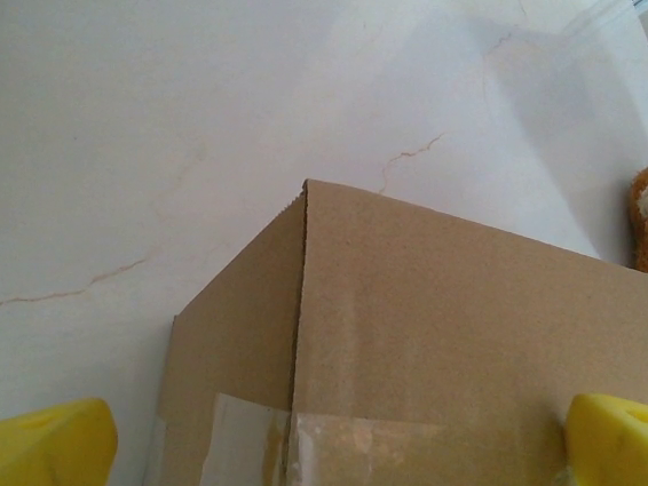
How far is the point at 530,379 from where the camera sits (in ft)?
0.31

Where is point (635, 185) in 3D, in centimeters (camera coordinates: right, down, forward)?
(29.2, -5.4, 41.4)

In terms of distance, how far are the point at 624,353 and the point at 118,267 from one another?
0.668 feet

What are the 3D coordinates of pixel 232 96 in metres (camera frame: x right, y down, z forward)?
(-0.054, -0.087, 0.271)

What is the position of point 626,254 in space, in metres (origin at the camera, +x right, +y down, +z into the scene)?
(0.280, 0.011, 0.409)

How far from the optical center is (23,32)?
8.94 inches

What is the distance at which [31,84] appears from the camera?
8.73 inches

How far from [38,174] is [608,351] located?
0.774ft

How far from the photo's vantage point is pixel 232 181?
0.26 meters

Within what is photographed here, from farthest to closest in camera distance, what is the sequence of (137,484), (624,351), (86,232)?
1. (86,232)
2. (137,484)
3. (624,351)

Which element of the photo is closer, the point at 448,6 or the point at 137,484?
the point at 137,484

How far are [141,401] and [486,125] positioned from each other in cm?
32.2

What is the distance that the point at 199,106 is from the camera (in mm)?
259

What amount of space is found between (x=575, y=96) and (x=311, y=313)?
474 mm

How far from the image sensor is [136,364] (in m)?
0.21

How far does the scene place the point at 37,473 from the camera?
0.07m

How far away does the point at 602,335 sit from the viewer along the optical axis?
0.363 ft

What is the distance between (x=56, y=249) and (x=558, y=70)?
0.46 metres

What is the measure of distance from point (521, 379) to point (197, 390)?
0.298 feet

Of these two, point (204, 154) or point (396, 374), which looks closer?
point (396, 374)

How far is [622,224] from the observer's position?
16.46 inches

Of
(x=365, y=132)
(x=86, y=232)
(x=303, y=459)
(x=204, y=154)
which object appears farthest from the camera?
(x=365, y=132)

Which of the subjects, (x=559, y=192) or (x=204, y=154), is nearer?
(x=204, y=154)
